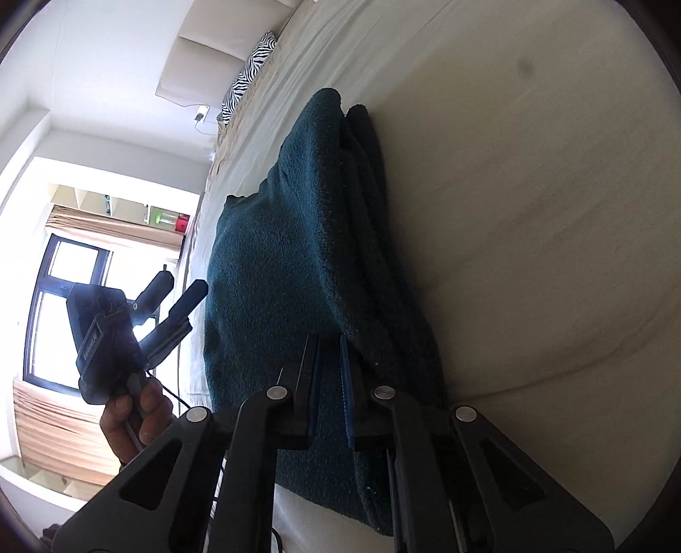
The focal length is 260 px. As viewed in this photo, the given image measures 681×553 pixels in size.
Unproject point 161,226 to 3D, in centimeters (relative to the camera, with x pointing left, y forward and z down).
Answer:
(171.4, 218.8, -49.3)

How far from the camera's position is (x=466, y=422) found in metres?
0.064

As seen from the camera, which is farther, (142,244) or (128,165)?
(142,244)

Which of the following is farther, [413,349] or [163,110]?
[163,110]

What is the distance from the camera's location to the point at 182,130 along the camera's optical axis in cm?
167.6

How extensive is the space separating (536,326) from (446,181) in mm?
84

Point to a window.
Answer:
(64,297)

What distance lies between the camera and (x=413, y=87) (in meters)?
0.150

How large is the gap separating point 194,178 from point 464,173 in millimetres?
2299

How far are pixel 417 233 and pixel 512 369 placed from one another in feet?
0.269

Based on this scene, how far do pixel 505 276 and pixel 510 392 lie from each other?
46mm

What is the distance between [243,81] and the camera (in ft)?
3.624

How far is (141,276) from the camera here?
220.7cm

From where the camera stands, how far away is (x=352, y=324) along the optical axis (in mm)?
108

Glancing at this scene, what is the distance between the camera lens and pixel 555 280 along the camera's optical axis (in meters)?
0.071

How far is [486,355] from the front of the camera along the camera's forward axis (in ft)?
0.300

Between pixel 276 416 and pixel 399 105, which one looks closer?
pixel 276 416

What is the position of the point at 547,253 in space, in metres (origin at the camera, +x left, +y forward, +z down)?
(-0.080, 0.075, -0.009)
